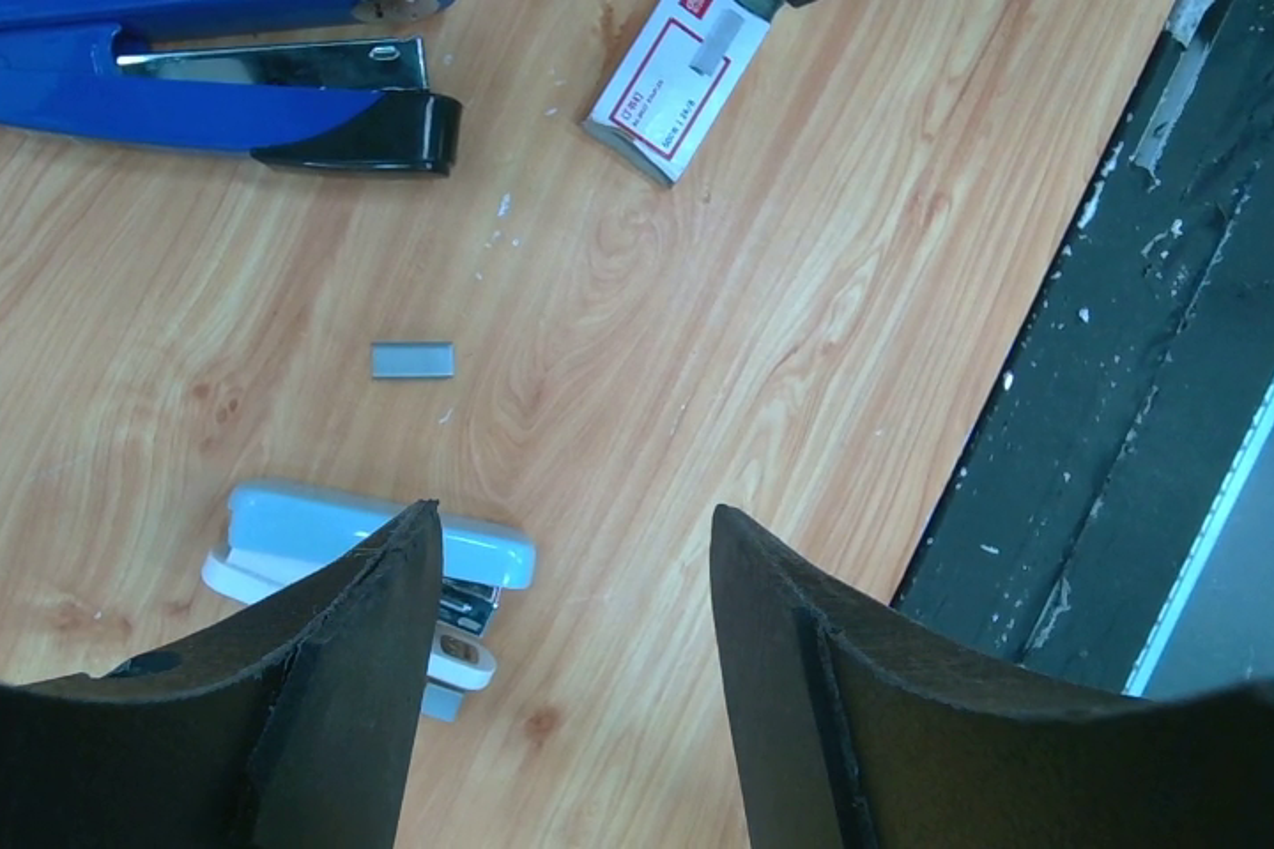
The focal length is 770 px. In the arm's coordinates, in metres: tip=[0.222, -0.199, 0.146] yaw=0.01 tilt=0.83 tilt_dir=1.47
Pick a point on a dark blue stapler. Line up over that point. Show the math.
Dark blue stapler: pixel (326, 105)
Spot straight below the gripper: (530, 453)
Error right in the image ~ -0.068 m
Error up in the image ~ 0.113 m
Image right, in the arm's axes = (cos(yaw), sin(yaw)) = (cos(0.01), sin(0.01)) = (1.000, 0.010)
Image up, in the arm's axes = (-sin(yaw), cos(yaw)) = (-0.010, 1.000)
Move = error right * image right + error up * image up = -0.068 * (1.000, 0.010) + 0.113 * (-0.010, 1.000) = (-0.069, 0.112) m
Goal = tip + move = (0.222, -0.199) + (-0.069, 0.112) = (0.153, -0.087) m
Distance to move = sqrt((-0.069)**2 + 0.112**2) = 0.132 m
Lined up to begin with (within 0.02 m)? 0.132 >= 0.02, so no
